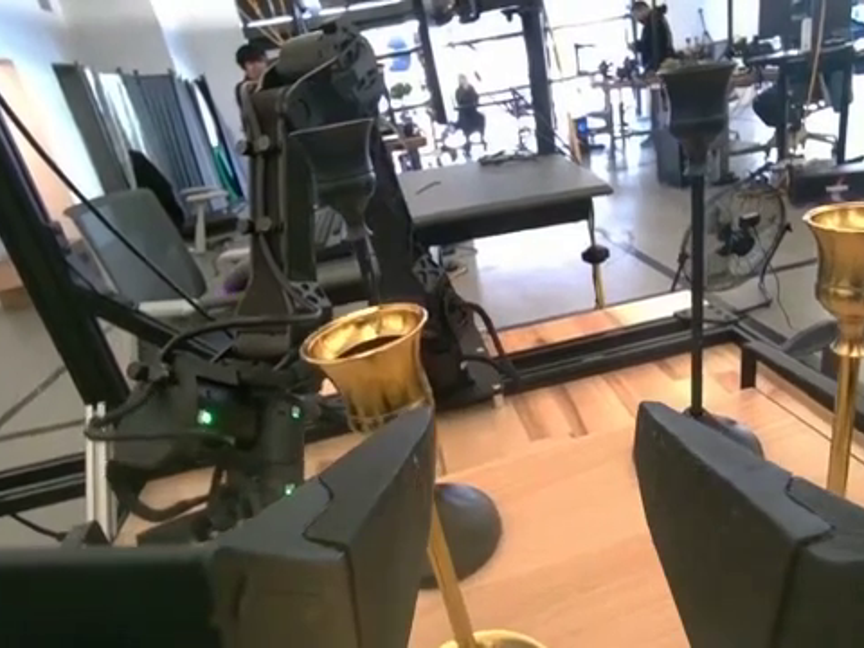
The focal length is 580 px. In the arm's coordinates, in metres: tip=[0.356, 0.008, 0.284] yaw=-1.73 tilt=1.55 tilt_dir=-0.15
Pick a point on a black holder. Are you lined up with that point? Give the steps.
Black holder: at (697, 81)
Where the gripper would land if it went straight down: below the picture
Error right in the picture ≈ 0.085 m
Error up in the picture ≈ 0.165 m
Picture right, in the arm's axes = (cos(yaw), sin(yaw)) = (cos(-1.73), sin(-1.73)) = (-0.159, -0.987)
Picture up, in the arm's axes = (-sin(yaw), cos(yaw)) = (0.987, -0.159)
Move = error right × picture right + error up × picture up = 0.085 × (-0.159, -0.987) + 0.165 × (0.987, -0.159) = (0.149, -0.110) m
Target = tip + move = (0.356, 0.008) + (0.149, -0.110) = (0.505, -0.102) m
Distance to move = √(0.149² + (-0.110)²) = 0.185 m
Lined up (within 0.02 m)? 0.185 ≥ 0.02, so no
